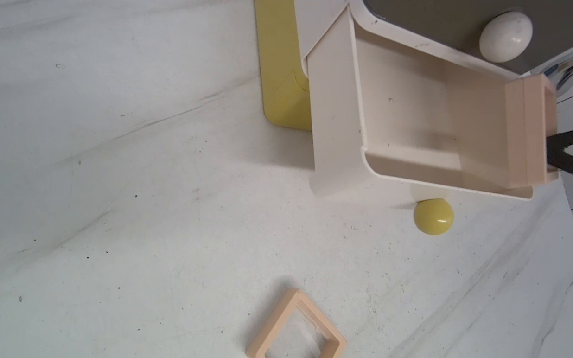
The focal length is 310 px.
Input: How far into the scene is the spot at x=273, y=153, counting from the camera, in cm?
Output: 32.8 cm.
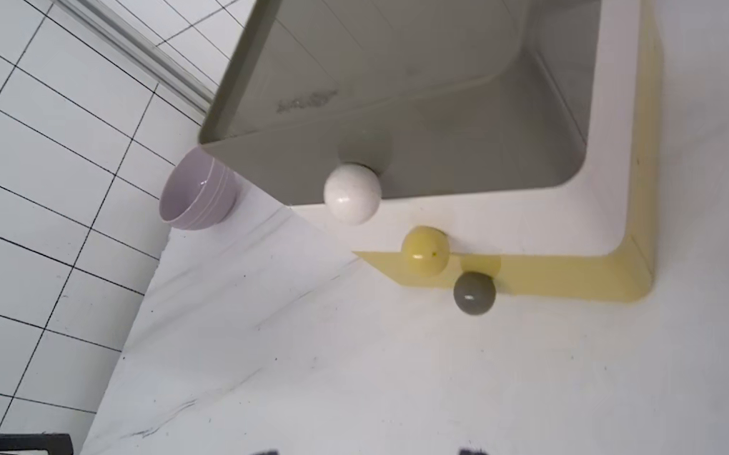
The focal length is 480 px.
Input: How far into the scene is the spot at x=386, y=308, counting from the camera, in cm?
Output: 42.6 cm.
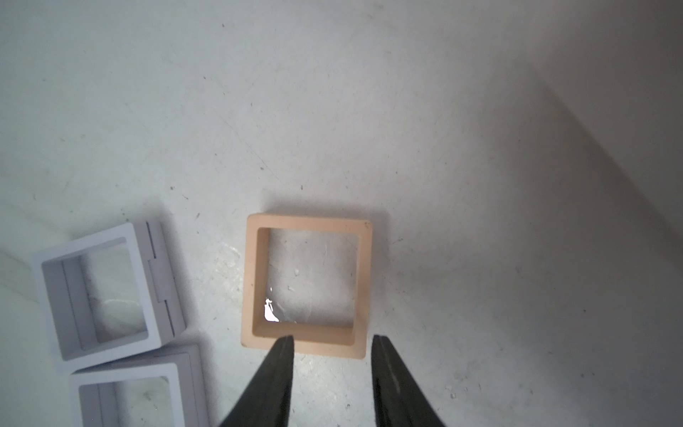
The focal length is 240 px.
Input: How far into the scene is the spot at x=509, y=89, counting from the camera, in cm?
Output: 13.9 cm.
